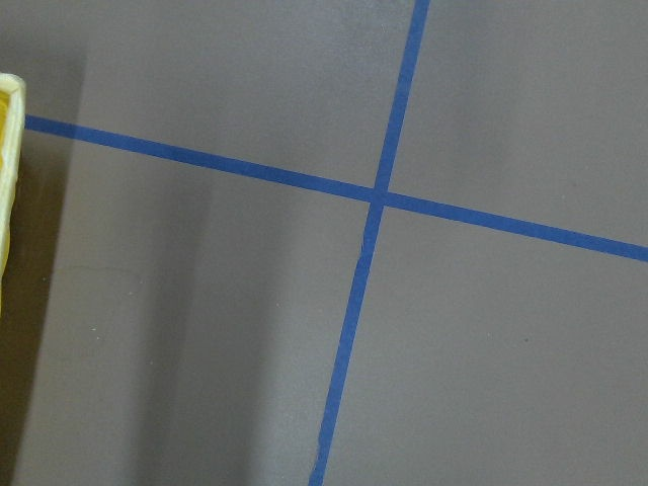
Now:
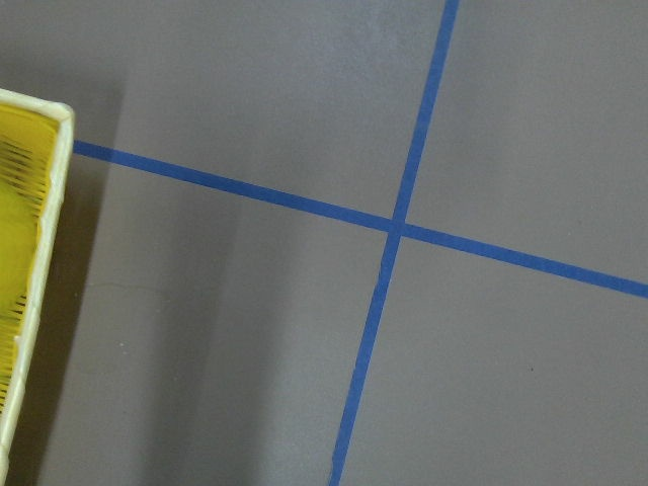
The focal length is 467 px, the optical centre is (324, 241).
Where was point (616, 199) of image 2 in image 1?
[611, 160]
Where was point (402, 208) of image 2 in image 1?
[384, 176]
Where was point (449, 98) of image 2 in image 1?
[430, 57]
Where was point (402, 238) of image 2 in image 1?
[385, 208]
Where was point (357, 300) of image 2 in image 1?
[340, 275]
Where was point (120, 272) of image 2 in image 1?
[90, 254]
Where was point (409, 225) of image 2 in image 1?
[392, 193]
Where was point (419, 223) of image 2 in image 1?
[403, 191]
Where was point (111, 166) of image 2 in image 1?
[75, 143]
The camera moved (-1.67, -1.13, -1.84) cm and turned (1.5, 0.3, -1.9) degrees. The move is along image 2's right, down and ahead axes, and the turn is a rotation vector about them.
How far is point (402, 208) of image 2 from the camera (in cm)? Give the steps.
In image 1: (384, 176)
Lens distortion: small
Without the rotation = (384, 176) rotated by (-1.5, -0.3, 1.9) degrees = (383, 190)
Shift in x = 383 - 402 = -19 px
Pixels from centre = 383 - 324 = 59 px
Depth = (focal length * move right - pixels from centre * move ahead) / shift = (467 * (-1.67) - 59 * (-1.84)) / (-19) = (-779.89 - (-108.56)) / (-19) = -671.33 / (-19) = 35.3 cm
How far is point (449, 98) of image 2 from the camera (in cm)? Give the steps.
In image 1: (430, 57)
Lens distortion: small
Without the rotation = (430, 57) rotated by (-1.5, -0.3, 1.9) degrees = (432, 75)
Shift in y = 75 - 98 = -23 px
Pixels from centre = 75 - 241 = -166 px
Depth = (focal length * move down - pixels from centre * move ahead) / shift = (467 * (-1.13) - (-166) * (-1.84)) / (-23) = (-527.71 - 305.44) / (-23) = -833.15 / (-23) = 36.2 cm
